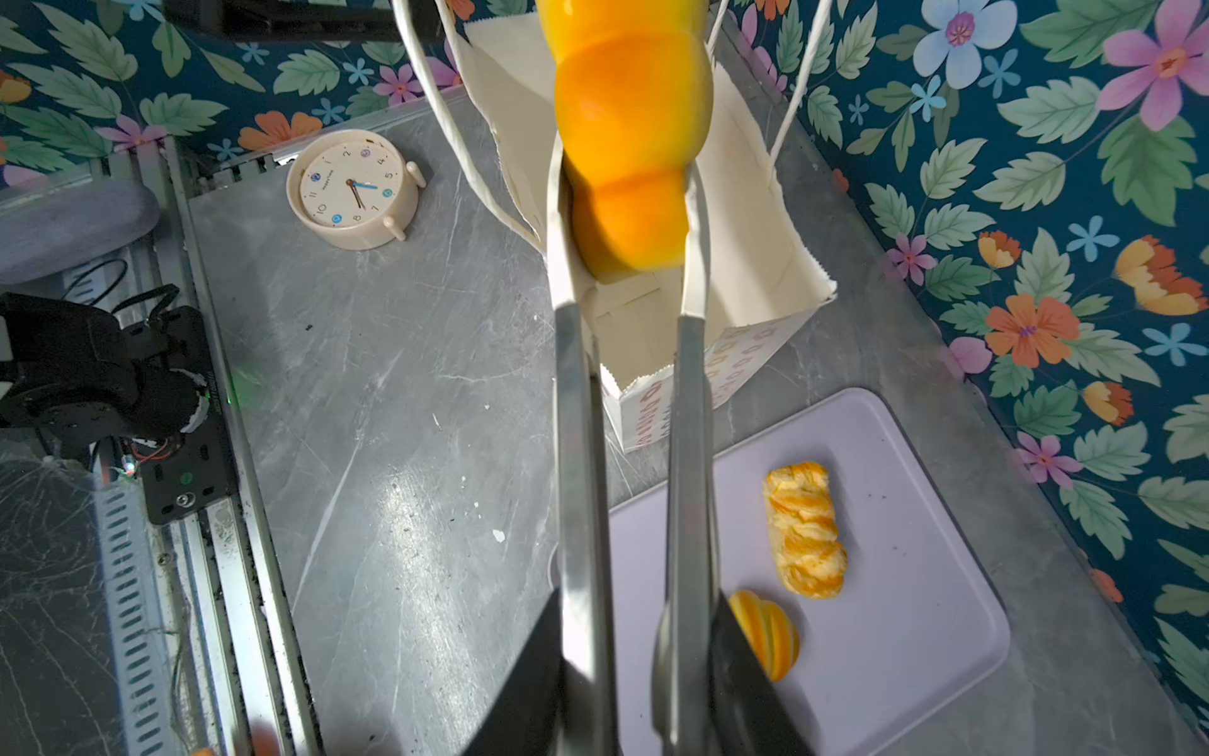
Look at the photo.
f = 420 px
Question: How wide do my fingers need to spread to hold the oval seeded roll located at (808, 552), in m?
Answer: approx. 0.058 meters

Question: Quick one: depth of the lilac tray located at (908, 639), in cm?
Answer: approx. 40.2 centimeters

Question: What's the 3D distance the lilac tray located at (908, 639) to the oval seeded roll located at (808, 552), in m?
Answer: approx. 0.139 meters

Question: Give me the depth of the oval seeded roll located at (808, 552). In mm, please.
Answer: approx. 377 millimeters

